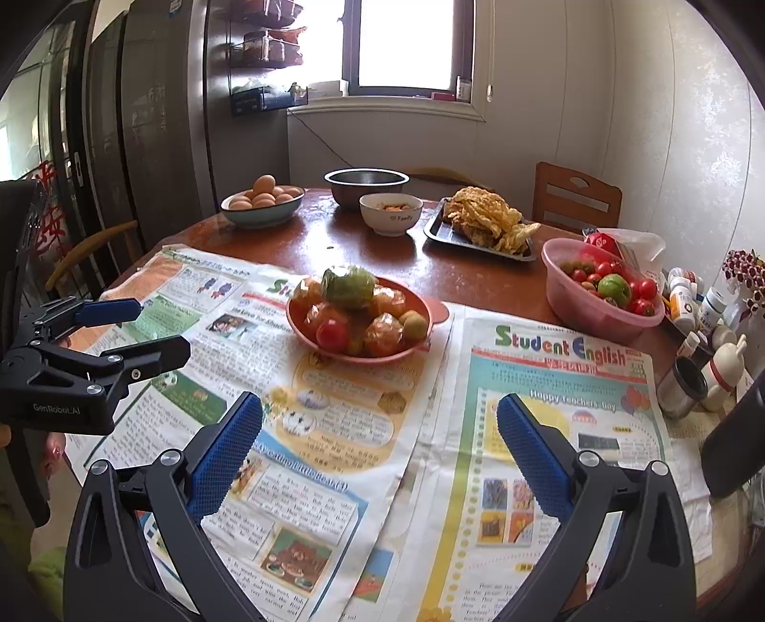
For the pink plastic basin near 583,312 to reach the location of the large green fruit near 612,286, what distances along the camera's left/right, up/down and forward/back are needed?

1.4 inches to the right, then 1.2 inches up, then 0.8 inches back

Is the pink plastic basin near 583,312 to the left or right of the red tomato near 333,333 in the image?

right

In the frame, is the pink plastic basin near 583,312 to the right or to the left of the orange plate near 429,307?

right

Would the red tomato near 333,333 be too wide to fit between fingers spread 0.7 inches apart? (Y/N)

Y

